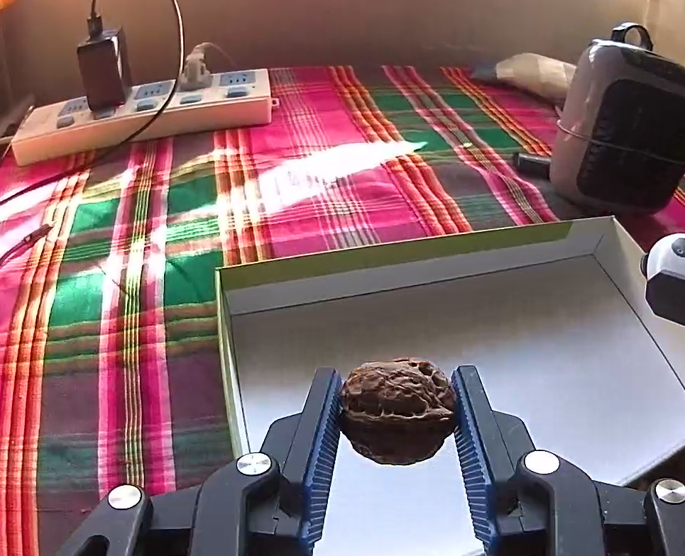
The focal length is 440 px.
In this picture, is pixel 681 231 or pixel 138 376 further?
pixel 681 231

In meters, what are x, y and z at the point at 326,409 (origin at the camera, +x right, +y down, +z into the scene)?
(-0.004, 0.030, 0.099)

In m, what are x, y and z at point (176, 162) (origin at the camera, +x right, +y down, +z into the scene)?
(-0.132, -0.089, 0.318)

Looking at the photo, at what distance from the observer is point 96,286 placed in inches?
9.07

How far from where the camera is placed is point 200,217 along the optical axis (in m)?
0.272

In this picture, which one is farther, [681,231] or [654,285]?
[681,231]

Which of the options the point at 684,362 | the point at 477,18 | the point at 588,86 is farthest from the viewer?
the point at 477,18

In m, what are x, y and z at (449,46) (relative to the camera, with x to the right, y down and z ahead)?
(0.138, -0.314, 0.520)

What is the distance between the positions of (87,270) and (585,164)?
0.342 metres

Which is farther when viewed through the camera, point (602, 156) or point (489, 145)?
point (489, 145)

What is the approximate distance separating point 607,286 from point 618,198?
0.087 m

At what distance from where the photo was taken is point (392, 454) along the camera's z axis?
104 mm

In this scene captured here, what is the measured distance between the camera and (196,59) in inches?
13.73

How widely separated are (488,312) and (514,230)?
0.159ft

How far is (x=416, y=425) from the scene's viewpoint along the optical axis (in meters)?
0.099

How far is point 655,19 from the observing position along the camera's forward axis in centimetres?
38.6

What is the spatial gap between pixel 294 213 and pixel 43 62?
445mm

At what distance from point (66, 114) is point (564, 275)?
0.438m

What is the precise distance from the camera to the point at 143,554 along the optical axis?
0.058 meters

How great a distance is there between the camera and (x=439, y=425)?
0.099 m

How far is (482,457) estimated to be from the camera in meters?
0.076

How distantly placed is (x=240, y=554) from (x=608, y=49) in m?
0.321

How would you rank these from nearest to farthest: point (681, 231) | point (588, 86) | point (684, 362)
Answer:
point (684, 362)
point (588, 86)
point (681, 231)
